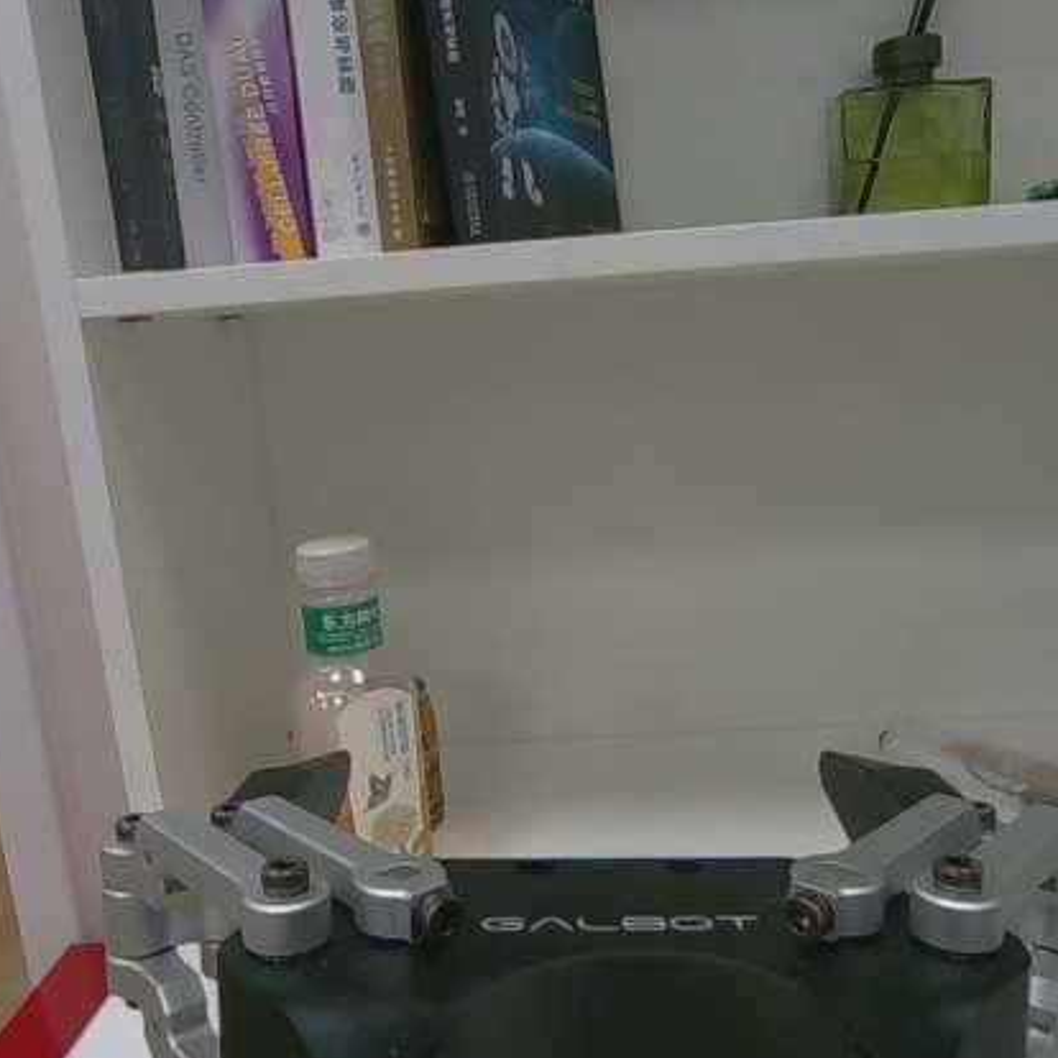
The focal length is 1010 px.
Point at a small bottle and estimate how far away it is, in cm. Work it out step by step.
Location: (916, 131)
Edge pixels: (836, 123), (990, 123)
Apparent size = 990 - 836 = 154 px
Real size ≈ 9.1 cm
Distance from the camera = focal length * real size / apparent size = 1010 * 9.1 / 154 = 59.7 cm
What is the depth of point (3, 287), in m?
0.715
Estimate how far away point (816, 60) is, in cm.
64.4
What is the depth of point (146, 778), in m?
0.508
